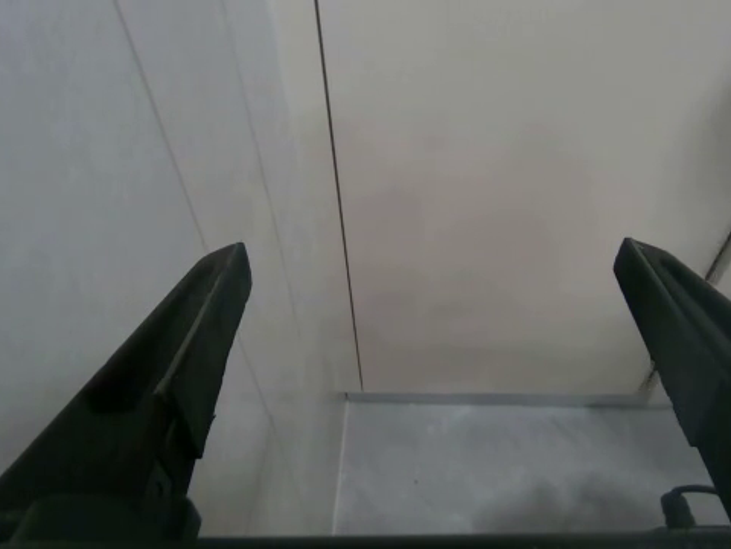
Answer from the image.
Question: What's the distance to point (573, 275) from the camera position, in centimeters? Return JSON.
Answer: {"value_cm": 53.6}

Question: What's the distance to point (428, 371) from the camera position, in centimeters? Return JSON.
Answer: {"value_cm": 68.5}

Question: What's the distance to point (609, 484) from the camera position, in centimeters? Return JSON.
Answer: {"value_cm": 71.7}

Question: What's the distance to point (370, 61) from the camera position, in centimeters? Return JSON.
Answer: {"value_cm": 39.3}

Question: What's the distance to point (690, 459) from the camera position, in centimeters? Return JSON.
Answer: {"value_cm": 72.8}

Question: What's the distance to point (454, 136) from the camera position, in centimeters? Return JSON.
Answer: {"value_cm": 43.3}

